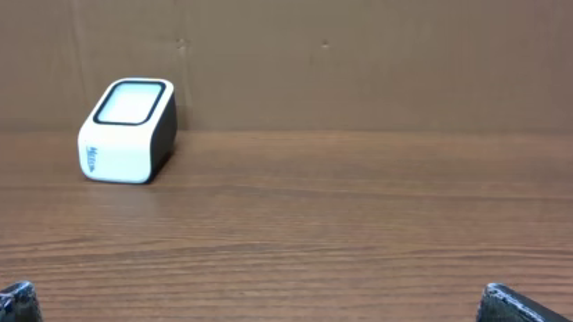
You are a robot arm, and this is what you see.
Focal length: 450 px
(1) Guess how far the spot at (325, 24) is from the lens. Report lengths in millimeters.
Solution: 571 millimeters or so.
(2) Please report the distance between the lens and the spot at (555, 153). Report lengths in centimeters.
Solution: About 56.8 centimeters.
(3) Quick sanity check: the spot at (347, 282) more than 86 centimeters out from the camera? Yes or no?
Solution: no
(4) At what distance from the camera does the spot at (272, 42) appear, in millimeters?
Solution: 584 millimeters from the camera.
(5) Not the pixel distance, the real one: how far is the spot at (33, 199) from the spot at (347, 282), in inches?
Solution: They're about 13.7 inches apart.
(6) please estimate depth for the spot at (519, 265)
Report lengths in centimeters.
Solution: 38.3 centimeters from the camera.
